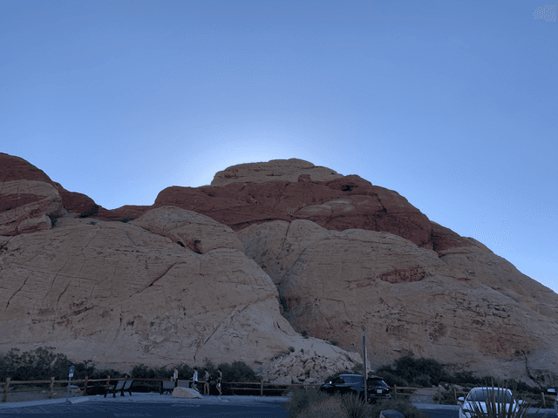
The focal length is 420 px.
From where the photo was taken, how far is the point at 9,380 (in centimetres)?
1708

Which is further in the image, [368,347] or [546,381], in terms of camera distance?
[368,347]

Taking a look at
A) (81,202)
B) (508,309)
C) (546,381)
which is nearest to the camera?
(546,381)

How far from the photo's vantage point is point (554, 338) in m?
31.9

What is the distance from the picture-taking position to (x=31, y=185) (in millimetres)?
35344

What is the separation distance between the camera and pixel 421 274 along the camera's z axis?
37.5m

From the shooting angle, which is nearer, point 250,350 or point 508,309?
point 250,350

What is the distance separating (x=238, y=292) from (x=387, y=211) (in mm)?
29259

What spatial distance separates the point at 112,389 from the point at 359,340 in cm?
2010

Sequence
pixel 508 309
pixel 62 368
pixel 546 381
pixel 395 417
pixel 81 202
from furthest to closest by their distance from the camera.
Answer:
pixel 81 202 → pixel 508 309 → pixel 546 381 → pixel 62 368 → pixel 395 417

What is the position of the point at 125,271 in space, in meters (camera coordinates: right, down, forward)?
(-11.06, 4.51, 30.70)

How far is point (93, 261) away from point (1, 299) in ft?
19.6

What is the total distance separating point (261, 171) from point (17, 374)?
171 feet

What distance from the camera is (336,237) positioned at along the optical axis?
138ft

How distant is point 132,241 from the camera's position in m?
33.1

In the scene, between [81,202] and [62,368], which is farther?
[81,202]

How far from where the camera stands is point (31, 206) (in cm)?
3338

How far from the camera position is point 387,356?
3288 centimetres

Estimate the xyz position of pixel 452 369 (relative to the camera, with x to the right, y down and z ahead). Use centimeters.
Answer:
(1272, 1183, 3123)

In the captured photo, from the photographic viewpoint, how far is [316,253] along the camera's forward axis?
133 feet

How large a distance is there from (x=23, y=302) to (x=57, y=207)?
1025 centimetres

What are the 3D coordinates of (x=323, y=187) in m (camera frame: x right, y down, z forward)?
(6.27, -2.98, 59.28)

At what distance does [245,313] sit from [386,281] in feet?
45.2
